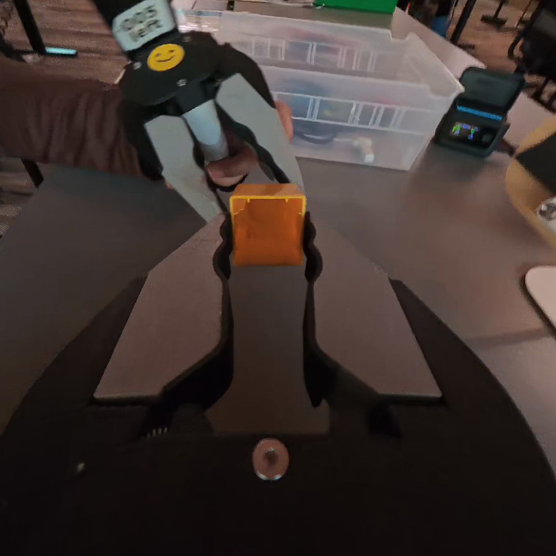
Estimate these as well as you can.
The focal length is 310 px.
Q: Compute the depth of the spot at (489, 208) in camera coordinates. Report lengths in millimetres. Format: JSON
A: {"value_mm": 351}
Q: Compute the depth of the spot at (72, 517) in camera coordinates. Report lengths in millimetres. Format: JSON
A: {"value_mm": 47}
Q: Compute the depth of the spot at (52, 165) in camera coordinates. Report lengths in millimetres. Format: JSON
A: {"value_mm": 317}
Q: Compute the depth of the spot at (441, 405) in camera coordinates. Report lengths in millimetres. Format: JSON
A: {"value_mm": 66}
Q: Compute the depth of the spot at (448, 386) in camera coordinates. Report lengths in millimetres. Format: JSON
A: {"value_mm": 69}
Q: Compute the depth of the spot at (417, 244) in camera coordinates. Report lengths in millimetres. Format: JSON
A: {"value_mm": 303}
